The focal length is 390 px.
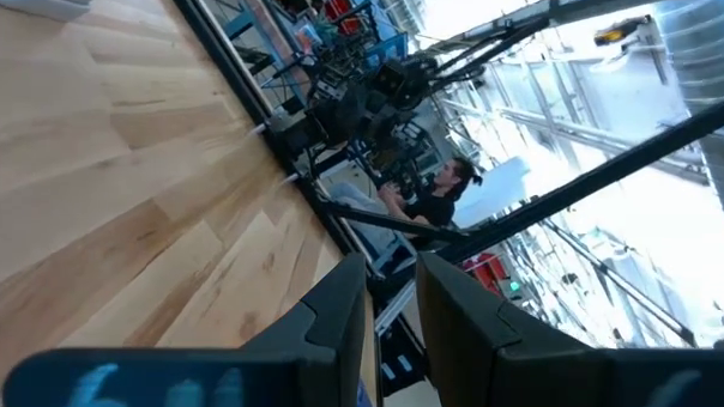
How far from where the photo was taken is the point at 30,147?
259 millimetres

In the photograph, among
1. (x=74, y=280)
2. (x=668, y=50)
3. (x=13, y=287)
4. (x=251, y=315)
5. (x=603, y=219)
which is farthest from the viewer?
(x=603, y=219)

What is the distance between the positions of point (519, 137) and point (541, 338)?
519.2 cm

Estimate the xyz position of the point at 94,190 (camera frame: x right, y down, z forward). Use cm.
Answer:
(-20.3, -1.0, 28.9)

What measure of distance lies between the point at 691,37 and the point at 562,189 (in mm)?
2108

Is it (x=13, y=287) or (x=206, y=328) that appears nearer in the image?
(x=13, y=287)

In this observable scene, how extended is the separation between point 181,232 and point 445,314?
13.15 inches

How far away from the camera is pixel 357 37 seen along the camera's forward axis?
2016mm

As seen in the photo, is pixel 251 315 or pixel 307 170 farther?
pixel 307 170

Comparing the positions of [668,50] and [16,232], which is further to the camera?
[668,50]

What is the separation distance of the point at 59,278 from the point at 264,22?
67.30 inches

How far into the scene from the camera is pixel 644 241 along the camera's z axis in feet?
11.738

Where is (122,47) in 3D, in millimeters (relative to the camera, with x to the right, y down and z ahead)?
(-271, -177, 433)

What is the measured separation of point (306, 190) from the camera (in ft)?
2.523

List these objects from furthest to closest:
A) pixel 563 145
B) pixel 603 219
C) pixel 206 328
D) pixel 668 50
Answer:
pixel 563 145
pixel 603 219
pixel 668 50
pixel 206 328

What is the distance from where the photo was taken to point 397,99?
0.597 metres

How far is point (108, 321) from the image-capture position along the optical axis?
9.63 inches

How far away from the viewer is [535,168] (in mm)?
4622

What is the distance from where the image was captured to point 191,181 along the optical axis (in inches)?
16.49

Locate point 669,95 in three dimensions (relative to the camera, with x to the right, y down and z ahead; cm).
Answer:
(223.7, -79.0, 280.8)

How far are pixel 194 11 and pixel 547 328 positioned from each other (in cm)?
79.0

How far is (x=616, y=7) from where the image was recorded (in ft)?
6.819

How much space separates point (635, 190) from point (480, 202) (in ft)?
5.314
